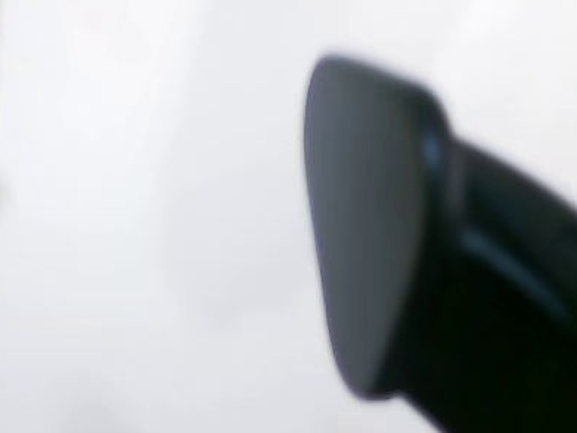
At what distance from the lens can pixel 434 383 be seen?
91 mm

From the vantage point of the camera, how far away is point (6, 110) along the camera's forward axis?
201 millimetres

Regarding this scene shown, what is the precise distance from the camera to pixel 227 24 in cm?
24.0

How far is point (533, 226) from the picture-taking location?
8.2cm

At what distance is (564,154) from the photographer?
0.33 m

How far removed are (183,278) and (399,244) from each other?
0.510 feet

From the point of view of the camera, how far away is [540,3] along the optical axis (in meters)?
0.32

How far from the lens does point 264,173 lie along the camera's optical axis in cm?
25.1

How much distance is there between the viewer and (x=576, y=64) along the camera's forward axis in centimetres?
33.1

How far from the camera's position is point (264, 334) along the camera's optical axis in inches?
10.06

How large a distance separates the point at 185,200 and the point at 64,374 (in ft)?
0.20

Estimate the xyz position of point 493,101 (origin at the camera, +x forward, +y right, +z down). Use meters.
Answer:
(0.307, 0.069, -0.041)

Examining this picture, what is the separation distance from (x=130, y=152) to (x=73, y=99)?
0.02 metres

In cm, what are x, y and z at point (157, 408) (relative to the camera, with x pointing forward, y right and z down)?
(23.5, -3.9, 5.5)

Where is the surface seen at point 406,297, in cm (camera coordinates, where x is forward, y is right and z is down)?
(8.8, 1.1, 0.8)
